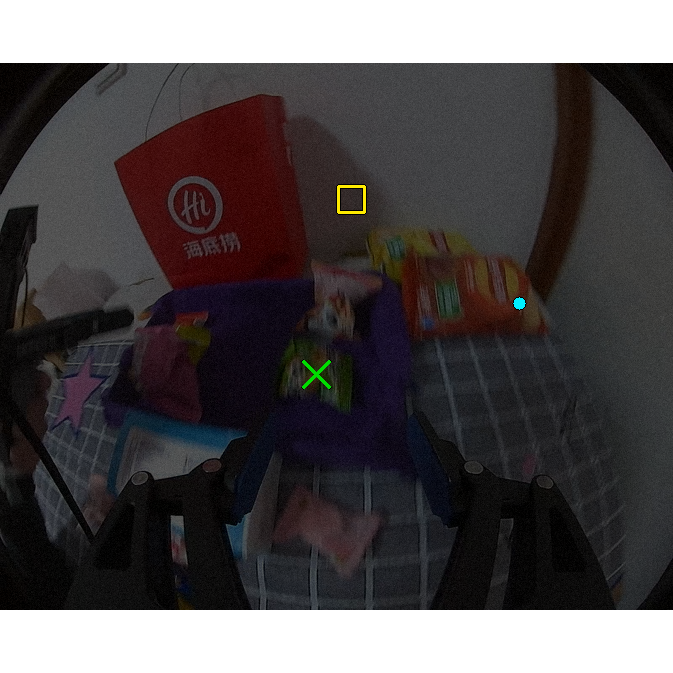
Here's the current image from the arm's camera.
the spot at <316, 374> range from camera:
21.5 cm
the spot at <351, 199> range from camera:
36.8 cm
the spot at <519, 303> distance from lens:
25.5 cm
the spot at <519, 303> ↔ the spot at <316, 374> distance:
25.0 cm
